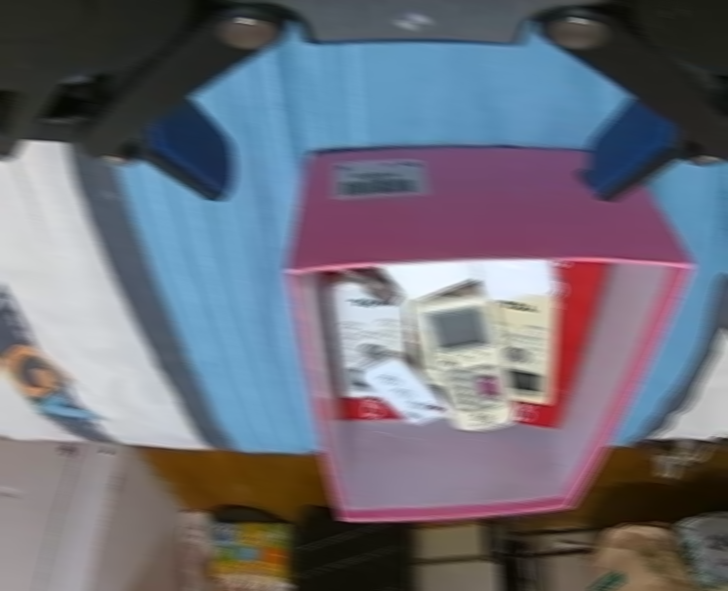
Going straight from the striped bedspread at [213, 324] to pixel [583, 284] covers 29.4 cm.
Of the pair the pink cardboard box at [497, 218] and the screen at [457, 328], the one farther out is the screen.
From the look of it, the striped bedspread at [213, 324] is 45.4 cm from the camera.
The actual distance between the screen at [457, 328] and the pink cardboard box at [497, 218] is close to 13.3 cm.
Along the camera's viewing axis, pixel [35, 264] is 38.9 cm out.
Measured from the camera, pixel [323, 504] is 168.5 cm away.
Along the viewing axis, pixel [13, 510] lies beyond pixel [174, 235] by 87.8 cm.
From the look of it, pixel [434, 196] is 29.1 cm from the camera.
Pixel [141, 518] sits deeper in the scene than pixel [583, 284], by 110.4 cm.
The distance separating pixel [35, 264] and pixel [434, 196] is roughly 31.3 cm.
